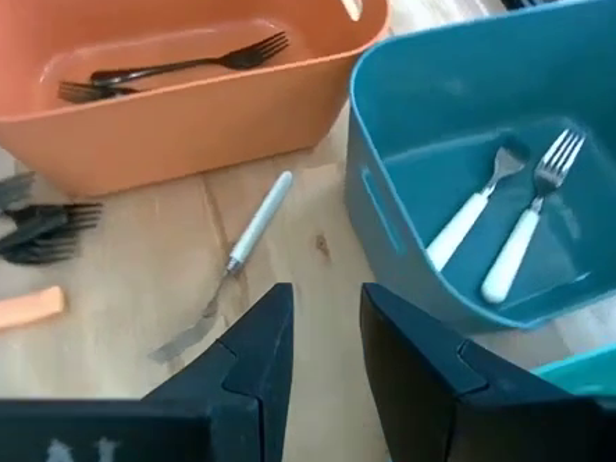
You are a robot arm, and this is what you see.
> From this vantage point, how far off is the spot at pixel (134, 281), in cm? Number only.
31.6
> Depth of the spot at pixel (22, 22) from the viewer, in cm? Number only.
34.0
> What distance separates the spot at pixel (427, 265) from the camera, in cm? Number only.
21.7
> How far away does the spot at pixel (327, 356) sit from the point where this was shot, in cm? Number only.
30.9
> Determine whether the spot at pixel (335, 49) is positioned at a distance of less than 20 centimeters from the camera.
No
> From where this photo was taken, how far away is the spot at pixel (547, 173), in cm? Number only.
37.6
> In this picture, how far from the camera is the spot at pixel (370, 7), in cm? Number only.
31.0
